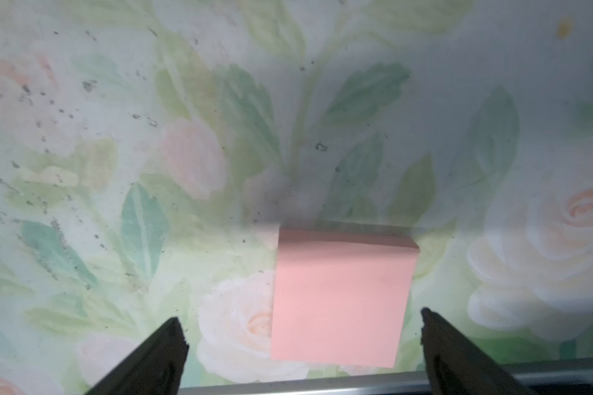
the pink sticky note at (342,282) width estimate (inches): 3.0
measured depth of the pink sticky note at (342,282) (inches): 5.4
